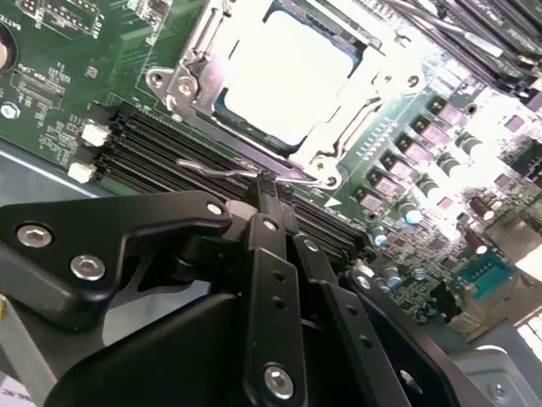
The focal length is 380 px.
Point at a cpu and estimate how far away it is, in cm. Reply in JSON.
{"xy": [290, 77], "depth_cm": 15.1}
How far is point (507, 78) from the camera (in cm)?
15.1
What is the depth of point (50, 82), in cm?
16.2
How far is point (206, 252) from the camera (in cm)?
10.8
